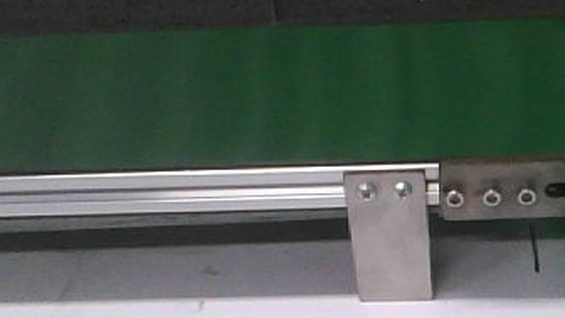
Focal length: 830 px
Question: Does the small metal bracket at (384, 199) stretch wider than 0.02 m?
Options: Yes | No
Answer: Yes

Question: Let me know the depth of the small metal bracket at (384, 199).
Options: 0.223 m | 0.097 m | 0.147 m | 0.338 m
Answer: 0.338 m

